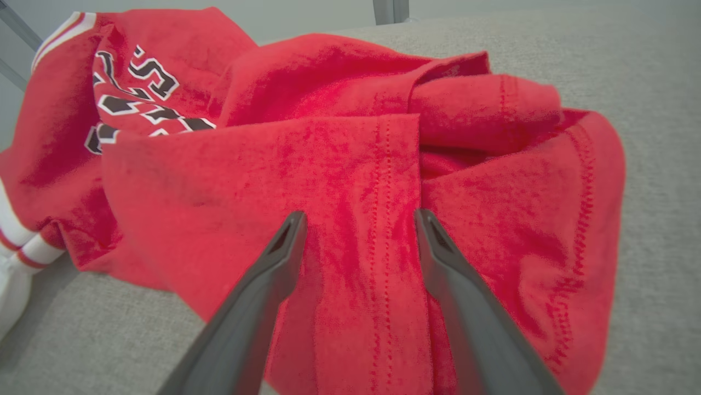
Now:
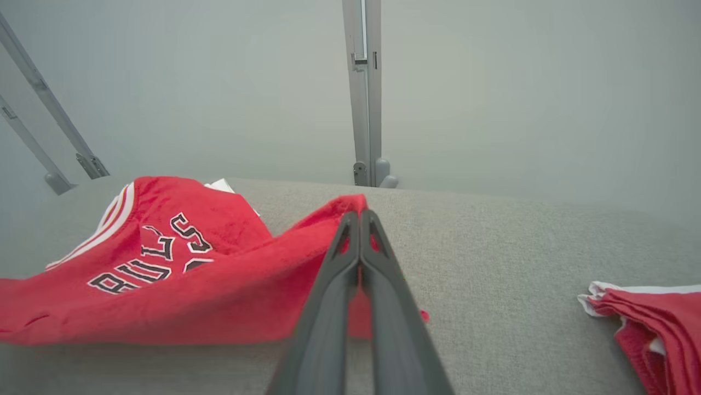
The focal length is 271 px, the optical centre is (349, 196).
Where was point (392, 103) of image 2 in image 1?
out of view
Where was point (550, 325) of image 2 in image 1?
out of view
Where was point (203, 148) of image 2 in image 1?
hidden
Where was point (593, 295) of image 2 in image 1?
out of view
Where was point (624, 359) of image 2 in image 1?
out of view
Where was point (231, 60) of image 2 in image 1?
out of view
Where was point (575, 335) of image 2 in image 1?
out of view
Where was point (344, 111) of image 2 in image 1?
out of view
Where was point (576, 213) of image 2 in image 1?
out of view
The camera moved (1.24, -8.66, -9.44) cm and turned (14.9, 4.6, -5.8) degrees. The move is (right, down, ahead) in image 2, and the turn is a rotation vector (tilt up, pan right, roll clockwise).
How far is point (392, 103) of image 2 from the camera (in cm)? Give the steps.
Same point in image 1: out of view, so can't triangulate
Estimated depth ≈ 63.5 cm
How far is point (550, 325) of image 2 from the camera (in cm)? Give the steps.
Same point in image 1: out of view, so can't triangulate
Estimated depth ≈ 23.1 cm
